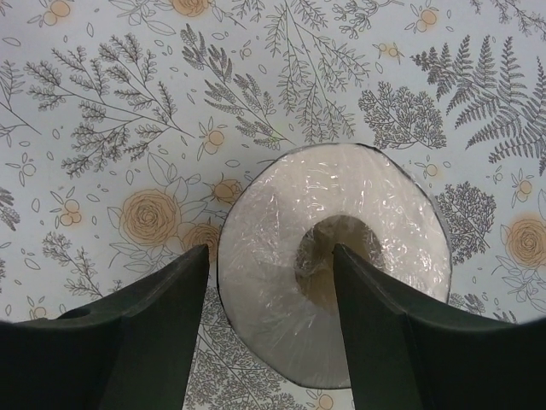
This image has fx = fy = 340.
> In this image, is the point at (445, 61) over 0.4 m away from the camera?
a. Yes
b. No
b. No
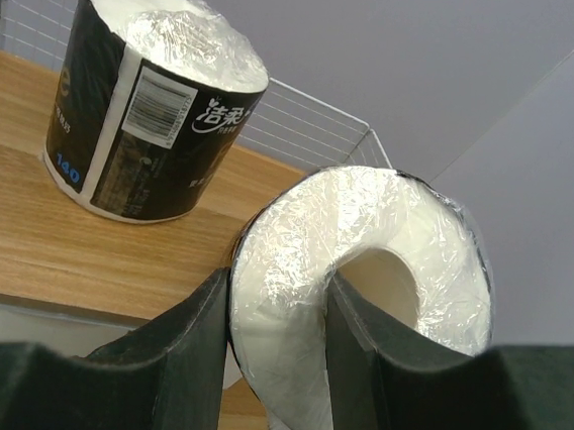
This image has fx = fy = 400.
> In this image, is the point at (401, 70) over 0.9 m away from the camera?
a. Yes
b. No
b. No
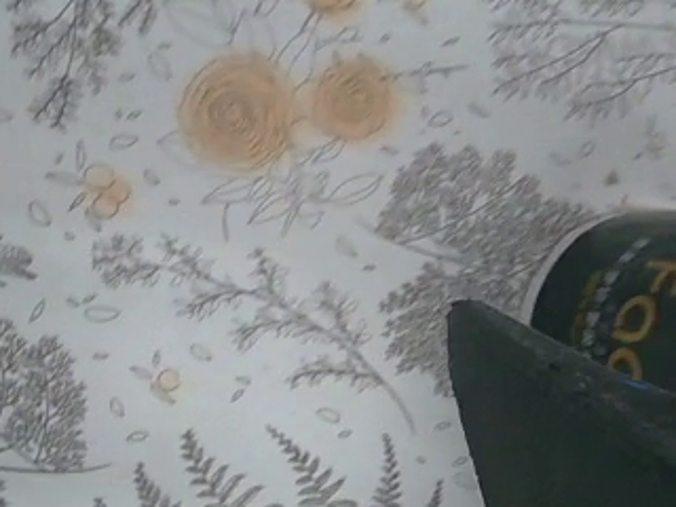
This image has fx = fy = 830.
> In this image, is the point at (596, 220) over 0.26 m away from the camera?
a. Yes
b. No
a. Yes
